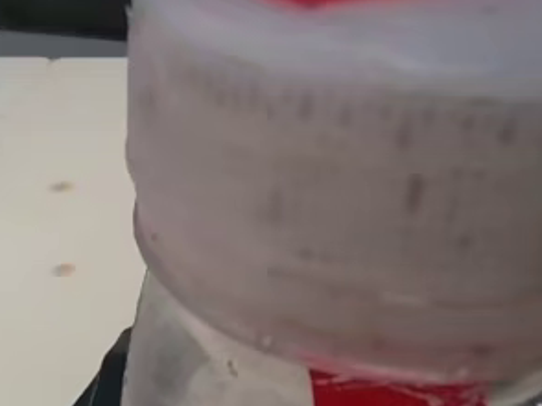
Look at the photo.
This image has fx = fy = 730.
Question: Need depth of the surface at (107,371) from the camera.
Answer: 0.071m.

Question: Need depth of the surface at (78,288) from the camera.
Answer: 0.318m.

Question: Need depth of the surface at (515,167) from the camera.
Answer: 0.062m.

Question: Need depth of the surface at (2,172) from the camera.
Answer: 0.418m.

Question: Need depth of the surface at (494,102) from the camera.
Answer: 0.060m.

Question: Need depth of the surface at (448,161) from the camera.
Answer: 0.062m.

